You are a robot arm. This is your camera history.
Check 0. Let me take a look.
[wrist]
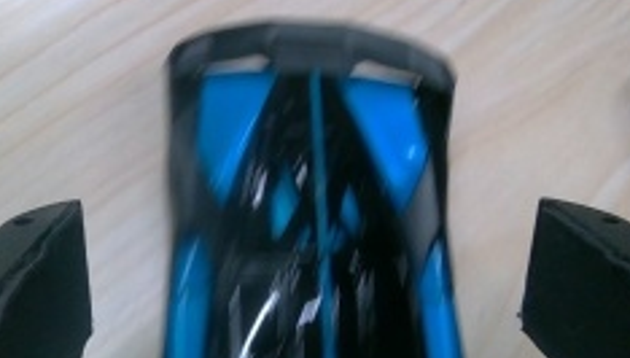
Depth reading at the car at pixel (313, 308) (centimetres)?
11.6 cm
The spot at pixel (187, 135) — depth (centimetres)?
13.1 cm
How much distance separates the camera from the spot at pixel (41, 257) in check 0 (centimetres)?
7.3 cm
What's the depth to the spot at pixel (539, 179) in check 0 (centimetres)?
17.9 cm
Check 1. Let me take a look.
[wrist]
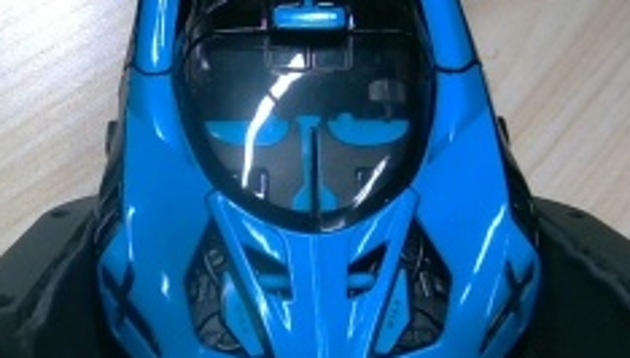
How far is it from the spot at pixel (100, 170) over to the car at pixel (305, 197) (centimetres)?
5.5 cm
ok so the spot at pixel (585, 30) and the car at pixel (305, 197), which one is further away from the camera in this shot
the spot at pixel (585, 30)
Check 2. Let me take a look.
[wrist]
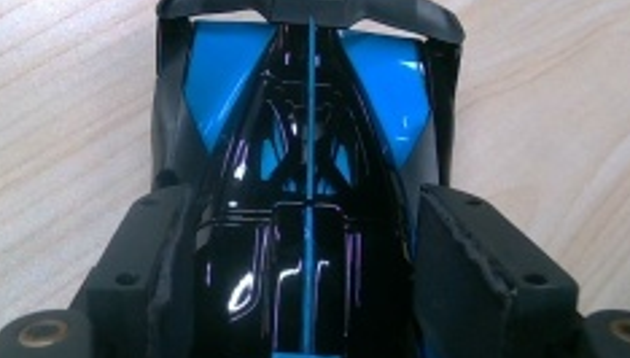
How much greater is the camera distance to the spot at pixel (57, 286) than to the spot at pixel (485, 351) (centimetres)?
5.3 cm
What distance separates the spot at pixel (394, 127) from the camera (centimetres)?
11.4 cm
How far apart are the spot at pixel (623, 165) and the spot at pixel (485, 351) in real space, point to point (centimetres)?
11.8 cm
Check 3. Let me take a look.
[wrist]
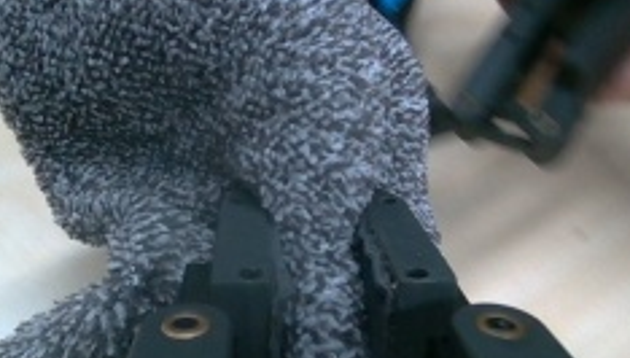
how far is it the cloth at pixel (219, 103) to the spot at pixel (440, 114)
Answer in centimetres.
10.2 cm
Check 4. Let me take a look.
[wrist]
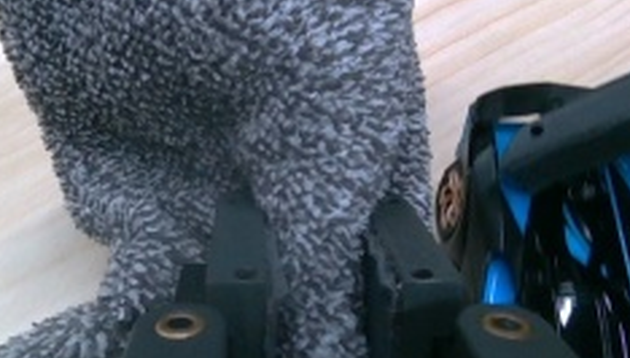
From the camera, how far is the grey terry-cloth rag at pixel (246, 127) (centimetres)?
8.0 cm
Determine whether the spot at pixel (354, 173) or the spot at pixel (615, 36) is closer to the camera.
the spot at pixel (354, 173)
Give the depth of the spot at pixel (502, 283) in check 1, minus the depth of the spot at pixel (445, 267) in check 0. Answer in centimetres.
-5.5 cm
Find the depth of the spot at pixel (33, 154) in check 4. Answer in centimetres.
16.4 cm
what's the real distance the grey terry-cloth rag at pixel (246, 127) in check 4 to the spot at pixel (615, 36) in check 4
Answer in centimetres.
20.7 cm
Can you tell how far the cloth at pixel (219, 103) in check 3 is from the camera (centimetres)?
10.4 cm
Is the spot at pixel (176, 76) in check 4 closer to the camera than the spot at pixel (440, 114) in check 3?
yes
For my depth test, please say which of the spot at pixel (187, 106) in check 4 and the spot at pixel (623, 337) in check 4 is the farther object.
the spot at pixel (623, 337) in check 4
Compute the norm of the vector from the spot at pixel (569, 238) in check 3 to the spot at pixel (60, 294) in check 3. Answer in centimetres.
19.7 cm
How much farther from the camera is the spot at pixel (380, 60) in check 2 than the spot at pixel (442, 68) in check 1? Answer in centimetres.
2.7 cm
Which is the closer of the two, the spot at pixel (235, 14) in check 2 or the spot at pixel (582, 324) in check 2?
the spot at pixel (582, 324) in check 2
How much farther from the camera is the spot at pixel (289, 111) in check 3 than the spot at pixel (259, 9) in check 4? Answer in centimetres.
2.2 cm
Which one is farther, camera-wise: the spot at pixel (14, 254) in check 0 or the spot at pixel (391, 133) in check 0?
the spot at pixel (391, 133) in check 0
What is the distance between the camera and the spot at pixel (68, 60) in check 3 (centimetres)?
10.6 cm
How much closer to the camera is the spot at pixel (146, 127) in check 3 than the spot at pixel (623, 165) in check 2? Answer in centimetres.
5.4 cm
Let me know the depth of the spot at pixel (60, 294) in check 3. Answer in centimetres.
17.9 cm
